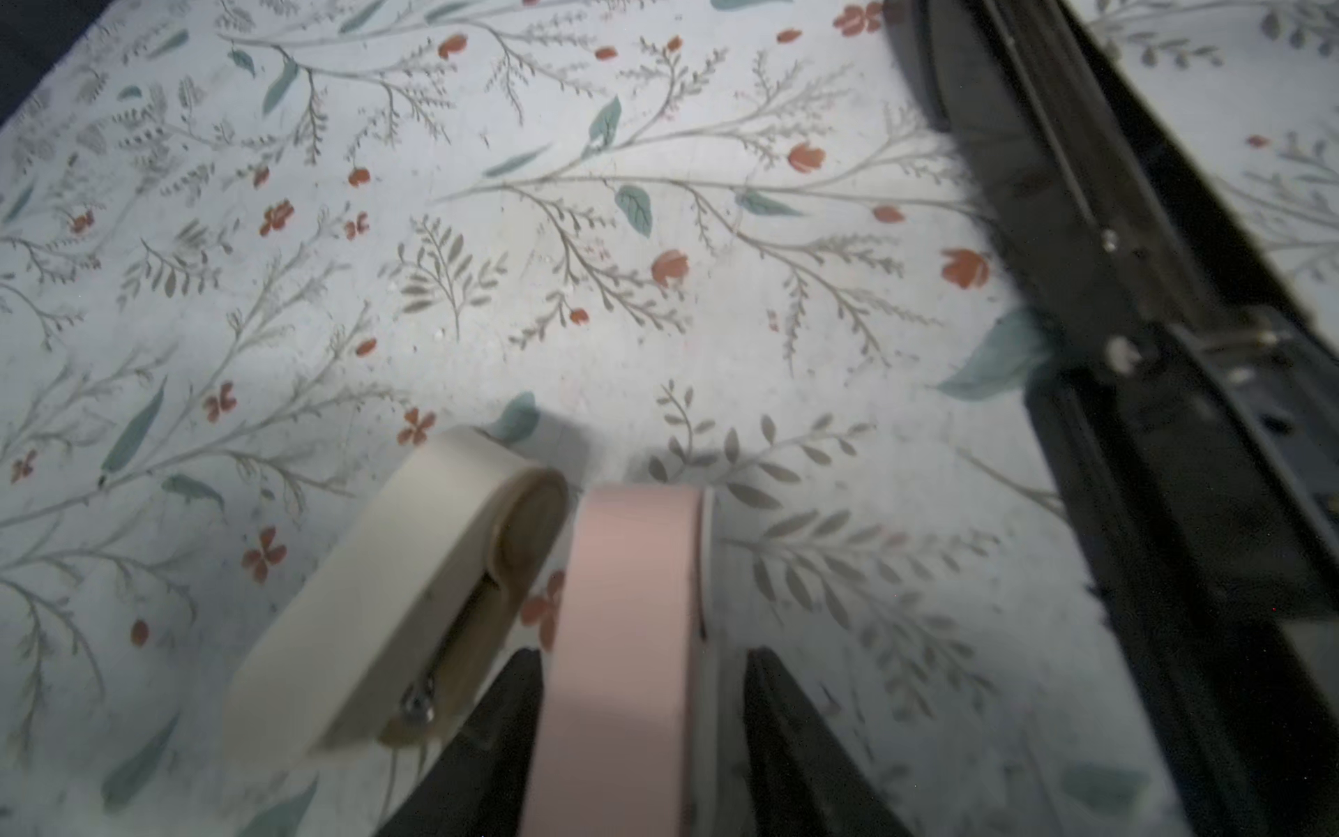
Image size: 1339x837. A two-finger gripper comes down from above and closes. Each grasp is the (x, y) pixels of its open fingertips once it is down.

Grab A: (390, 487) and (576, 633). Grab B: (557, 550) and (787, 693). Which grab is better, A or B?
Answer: A

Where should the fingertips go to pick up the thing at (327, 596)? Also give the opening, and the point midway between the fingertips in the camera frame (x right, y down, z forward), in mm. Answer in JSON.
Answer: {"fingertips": [[366, 485], [546, 747]], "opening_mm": 77, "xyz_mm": [-46, 41, 109]}

